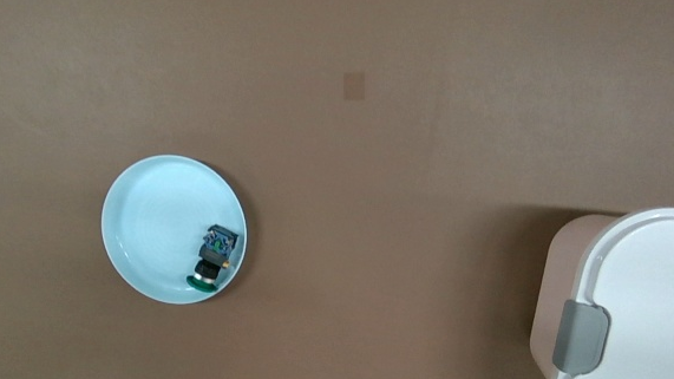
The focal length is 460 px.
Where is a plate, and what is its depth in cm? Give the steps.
Pixel: (167, 200)
Edge pixels: (174, 156), (174, 302)
Apparent size = 302 - 156 = 146 px
Actual size ≈ 18.2 cm
Depth = focal length × actual size / apparent size = 460 × 18.2 / 146 = 57.3 cm
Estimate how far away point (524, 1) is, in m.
0.477
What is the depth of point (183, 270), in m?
0.585
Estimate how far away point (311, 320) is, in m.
0.583
